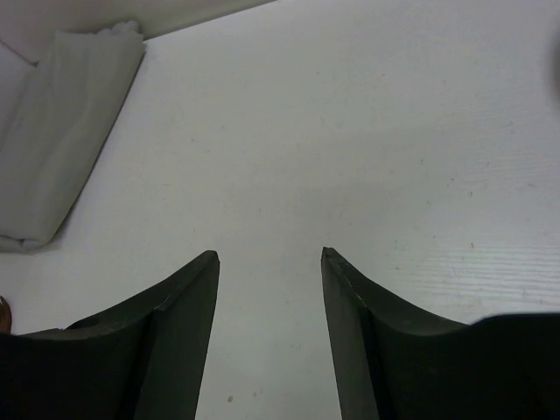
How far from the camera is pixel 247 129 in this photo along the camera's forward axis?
394 millimetres

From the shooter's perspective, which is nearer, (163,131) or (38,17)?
(163,131)

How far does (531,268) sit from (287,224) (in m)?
0.195

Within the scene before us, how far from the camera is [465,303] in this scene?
0.253m

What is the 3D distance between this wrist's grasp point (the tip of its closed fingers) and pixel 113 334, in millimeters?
90

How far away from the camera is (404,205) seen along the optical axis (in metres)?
0.291

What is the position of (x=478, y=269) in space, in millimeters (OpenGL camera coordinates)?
(148, -43, -259)

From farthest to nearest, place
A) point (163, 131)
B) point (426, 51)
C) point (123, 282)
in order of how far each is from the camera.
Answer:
point (163, 131), point (123, 282), point (426, 51)

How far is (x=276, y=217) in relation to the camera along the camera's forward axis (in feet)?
1.098

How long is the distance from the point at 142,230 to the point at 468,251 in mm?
338

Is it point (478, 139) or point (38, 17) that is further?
point (38, 17)

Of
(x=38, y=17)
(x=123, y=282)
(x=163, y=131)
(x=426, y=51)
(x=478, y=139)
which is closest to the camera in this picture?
(x=478, y=139)

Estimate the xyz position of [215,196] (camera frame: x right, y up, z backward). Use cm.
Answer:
(-7.1, 1.7, -37.4)

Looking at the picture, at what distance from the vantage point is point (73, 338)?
59 mm

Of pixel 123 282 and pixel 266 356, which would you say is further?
pixel 123 282

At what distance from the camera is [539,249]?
249 mm

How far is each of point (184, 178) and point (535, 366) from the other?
402 millimetres

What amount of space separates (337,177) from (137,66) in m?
0.408

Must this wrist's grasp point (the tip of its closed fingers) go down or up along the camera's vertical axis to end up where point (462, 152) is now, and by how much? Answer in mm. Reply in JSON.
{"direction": "up", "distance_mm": 71}

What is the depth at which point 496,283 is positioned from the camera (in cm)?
25.1

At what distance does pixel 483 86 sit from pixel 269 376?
31.8 centimetres

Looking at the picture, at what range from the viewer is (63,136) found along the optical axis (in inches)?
19.82

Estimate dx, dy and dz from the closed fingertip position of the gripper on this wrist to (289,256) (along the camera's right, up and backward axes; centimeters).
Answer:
(1.2, -2.1, -16.8)

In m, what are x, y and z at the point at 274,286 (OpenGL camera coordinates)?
(-0.007, -0.067, -0.313)

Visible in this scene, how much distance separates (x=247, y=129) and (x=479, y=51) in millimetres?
245

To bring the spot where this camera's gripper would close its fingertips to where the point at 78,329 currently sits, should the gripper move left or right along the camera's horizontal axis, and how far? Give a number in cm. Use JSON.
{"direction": "left", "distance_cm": 3.6}

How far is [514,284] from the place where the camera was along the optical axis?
9.73 inches
